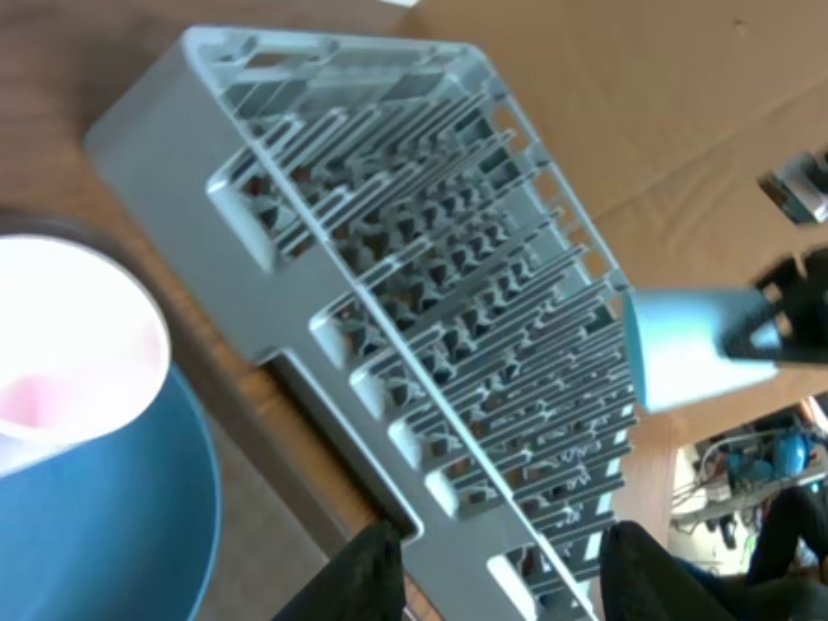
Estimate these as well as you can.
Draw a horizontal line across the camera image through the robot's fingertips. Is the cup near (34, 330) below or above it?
above

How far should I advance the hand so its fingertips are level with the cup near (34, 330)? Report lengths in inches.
5 inches

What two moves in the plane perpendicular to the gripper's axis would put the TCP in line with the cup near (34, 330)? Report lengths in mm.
181 millimetres left and 27 millimetres down

